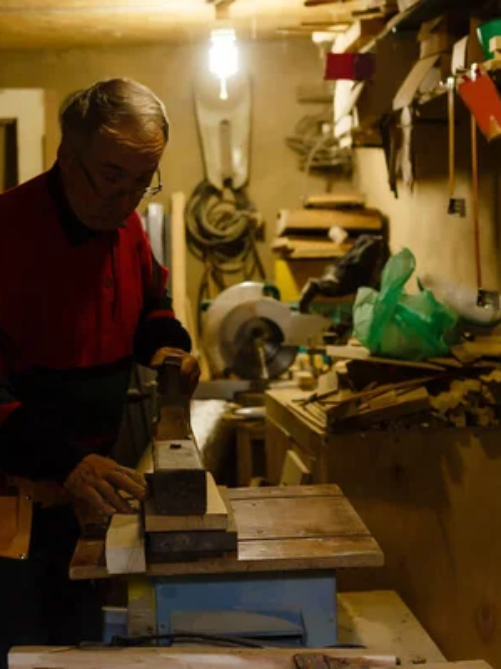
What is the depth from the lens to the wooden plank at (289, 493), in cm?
205.9
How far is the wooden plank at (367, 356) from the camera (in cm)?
292.6
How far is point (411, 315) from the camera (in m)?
2.867
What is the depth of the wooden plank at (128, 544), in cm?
160.2
